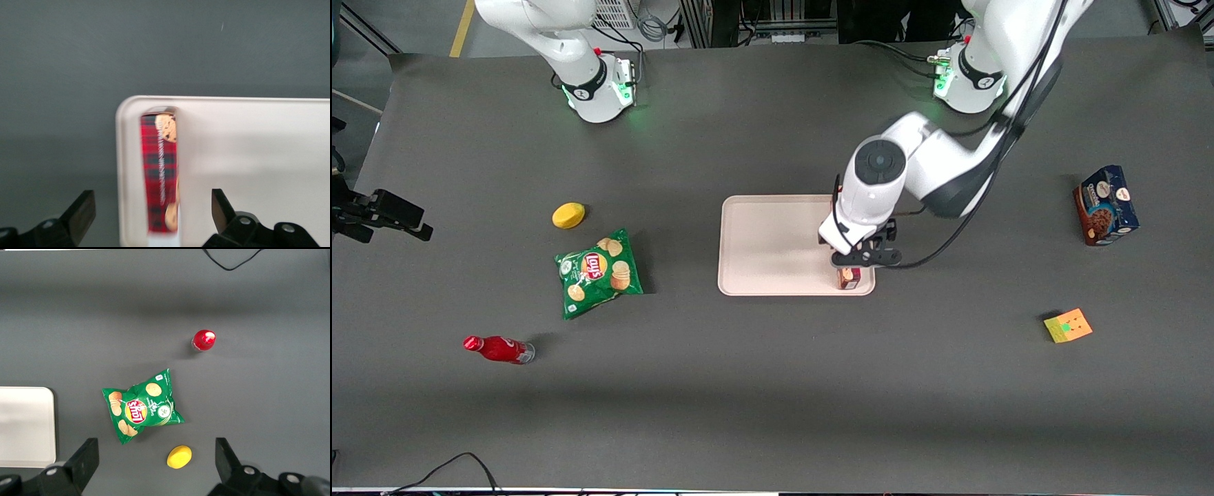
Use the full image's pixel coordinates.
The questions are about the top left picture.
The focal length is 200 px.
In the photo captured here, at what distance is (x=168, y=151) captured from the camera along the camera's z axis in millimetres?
199

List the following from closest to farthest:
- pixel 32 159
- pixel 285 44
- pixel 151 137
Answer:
pixel 151 137 < pixel 285 44 < pixel 32 159

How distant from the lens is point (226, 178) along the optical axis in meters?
0.293

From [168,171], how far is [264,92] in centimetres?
17.7

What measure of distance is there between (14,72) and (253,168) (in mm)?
361

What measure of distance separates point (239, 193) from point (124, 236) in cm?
18.9

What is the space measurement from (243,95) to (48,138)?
0.931 ft

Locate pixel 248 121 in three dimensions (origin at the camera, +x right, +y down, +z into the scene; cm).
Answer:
(11.5, -0.7, 27.9)

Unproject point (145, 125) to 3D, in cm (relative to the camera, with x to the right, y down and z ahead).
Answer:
(-2.0, 0.0, 19.4)

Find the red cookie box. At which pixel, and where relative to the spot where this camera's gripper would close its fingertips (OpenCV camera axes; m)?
[159,175], offset (0.005, -0.002, 0.039)

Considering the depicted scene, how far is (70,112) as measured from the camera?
0.920ft

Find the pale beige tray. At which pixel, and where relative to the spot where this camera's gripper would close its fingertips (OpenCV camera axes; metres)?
(247,153), offset (0.129, -0.012, 0.123)

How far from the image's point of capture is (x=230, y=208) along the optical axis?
0.382ft

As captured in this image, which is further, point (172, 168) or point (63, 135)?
point (63, 135)

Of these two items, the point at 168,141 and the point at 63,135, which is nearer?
the point at 168,141

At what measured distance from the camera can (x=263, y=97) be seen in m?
0.275

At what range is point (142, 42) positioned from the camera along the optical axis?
10.39 inches

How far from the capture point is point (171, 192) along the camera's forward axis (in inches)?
8.17

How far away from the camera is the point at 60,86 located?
0.274 meters
